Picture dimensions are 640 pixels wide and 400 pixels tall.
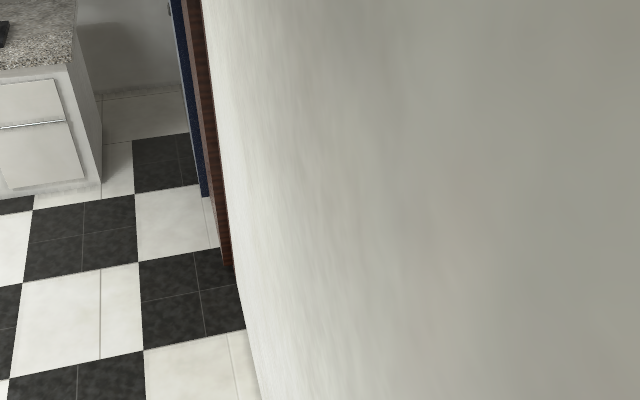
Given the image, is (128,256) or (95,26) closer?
(128,256)

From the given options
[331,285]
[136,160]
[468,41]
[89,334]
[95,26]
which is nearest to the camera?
[468,41]

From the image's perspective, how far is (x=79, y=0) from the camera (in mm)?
4176

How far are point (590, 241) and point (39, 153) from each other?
3765 millimetres

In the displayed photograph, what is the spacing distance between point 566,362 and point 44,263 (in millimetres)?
3453

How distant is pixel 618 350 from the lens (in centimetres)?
22.6

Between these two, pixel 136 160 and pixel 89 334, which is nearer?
pixel 89 334

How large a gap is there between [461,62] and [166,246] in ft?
10.691

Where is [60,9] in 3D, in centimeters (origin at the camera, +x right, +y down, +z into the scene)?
(-156.6, -115.0, 361.7)

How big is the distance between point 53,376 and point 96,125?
1.861 metres

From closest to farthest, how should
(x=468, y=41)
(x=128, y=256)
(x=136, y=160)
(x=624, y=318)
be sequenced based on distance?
(x=624, y=318) < (x=468, y=41) < (x=128, y=256) < (x=136, y=160)

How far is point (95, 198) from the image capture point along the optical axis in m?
3.721

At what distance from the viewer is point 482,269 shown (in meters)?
0.325

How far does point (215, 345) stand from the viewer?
9.524ft

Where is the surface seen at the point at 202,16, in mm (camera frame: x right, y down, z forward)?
(-447, -697, 2278)

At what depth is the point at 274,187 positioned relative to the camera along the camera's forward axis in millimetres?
1093

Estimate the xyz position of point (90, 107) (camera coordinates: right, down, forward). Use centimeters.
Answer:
(-149.8, -60.4, 391.3)

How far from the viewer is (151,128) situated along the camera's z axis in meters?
4.308

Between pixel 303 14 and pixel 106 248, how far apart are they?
303.2cm

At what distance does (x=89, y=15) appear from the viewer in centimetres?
425.9

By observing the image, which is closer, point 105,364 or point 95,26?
point 105,364

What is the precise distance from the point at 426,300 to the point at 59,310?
9.939ft

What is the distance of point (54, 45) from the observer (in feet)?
10.695
